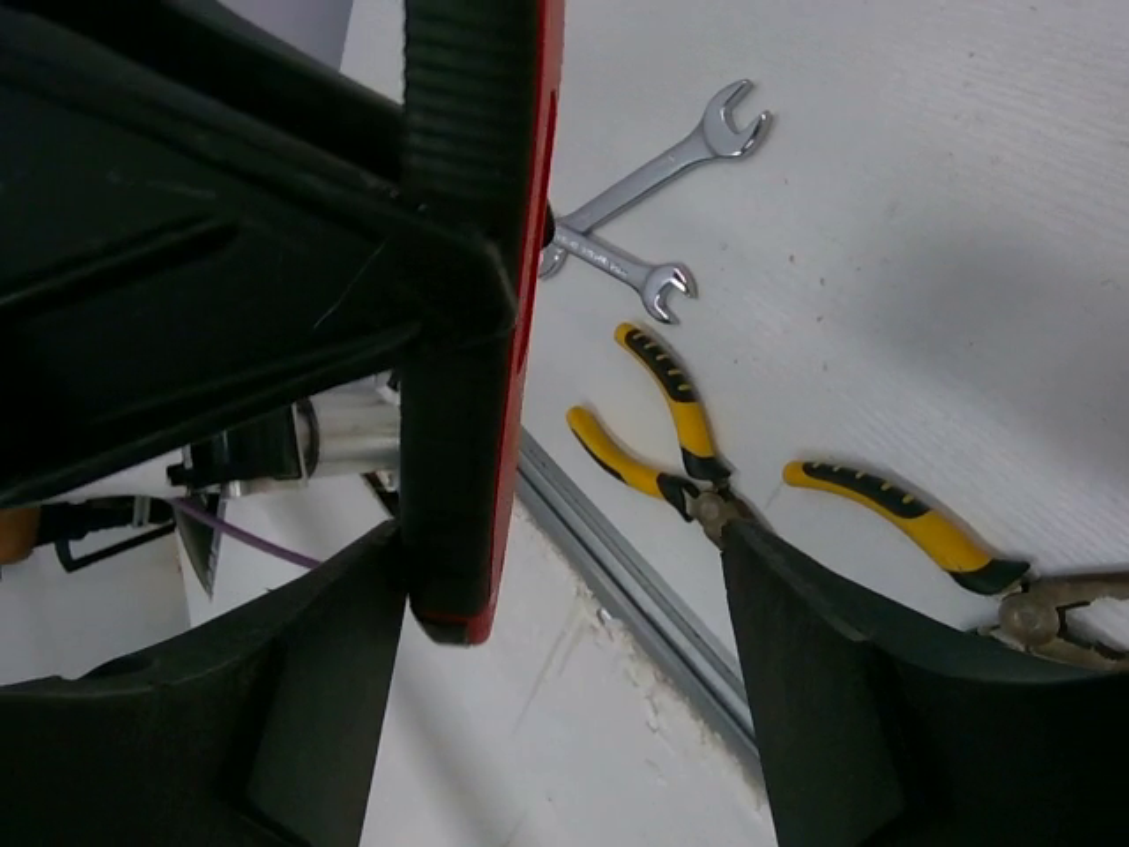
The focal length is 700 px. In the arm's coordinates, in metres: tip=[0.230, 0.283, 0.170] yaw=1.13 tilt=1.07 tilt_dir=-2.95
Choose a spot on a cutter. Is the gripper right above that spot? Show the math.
Cutter: pixel (456, 477)
Spot straight below the gripper: (563, 537)
Gap right in the image ~ 0.014 m (as if seen from straight overhead; perspective puts the point's pixel left of the landing spot)
Gap up in the image ~ 0.018 m
Image right, in the arm's axes = (cos(yaw), sin(yaw)) = (cos(1.13), sin(1.13)) = (0.427, 0.904)
Image up, in the arm's axes = (-sin(yaw), cos(yaw)) = (-0.904, 0.427)
Move = gap right * image right + gap up * image up = 0.014 * (0.427, 0.904) + 0.018 * (-0.904, 0.427) = (-0.010, 0.020) m
Target = tip + move = (0.230, 0.283) + (-0.010, 0.020) = (0.220, 0.303) m
Length of the move = sqrt((-0.010)**2 + 0.020**2) = 0.022 m
Lined up (within 0.02 m)? 0.022 >= 0.02, so no
